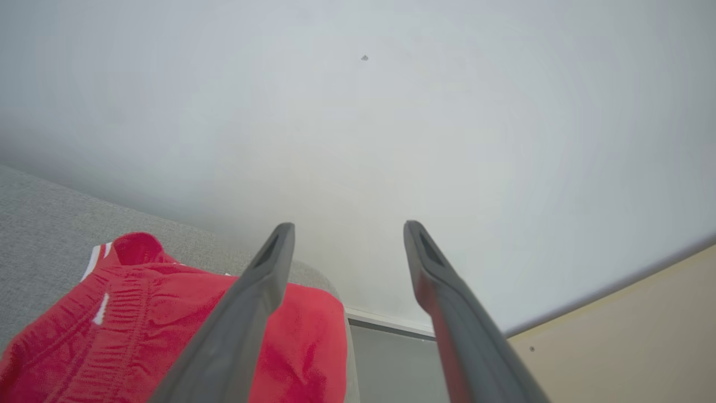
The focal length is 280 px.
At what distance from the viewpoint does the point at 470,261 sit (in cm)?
51.1

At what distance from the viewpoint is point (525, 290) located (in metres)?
0.598

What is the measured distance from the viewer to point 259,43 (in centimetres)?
25.8

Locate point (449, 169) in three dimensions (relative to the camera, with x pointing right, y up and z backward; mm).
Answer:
(121, 72, -374)

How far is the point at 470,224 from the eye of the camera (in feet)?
1.468

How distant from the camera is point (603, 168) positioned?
403 mm

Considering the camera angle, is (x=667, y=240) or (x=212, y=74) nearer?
(x=212, y=74)

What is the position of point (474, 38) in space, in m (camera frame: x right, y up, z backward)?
(0.116, 0.188, -0.275)

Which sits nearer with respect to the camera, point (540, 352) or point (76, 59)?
point (76, 59)

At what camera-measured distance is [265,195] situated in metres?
0.375

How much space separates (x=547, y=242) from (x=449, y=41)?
0.403m

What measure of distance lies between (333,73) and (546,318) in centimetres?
78.4

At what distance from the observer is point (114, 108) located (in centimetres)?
28.2

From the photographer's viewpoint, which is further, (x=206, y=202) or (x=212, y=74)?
(x=206, y=202)

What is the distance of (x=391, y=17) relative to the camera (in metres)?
0.256

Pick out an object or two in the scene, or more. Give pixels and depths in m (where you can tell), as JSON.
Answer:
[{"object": "beige floor", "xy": [626, 336], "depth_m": 0.623}, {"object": "garment", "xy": [139, 313]}]

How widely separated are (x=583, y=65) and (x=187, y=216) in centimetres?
53.8

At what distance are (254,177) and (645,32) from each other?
48.8cm
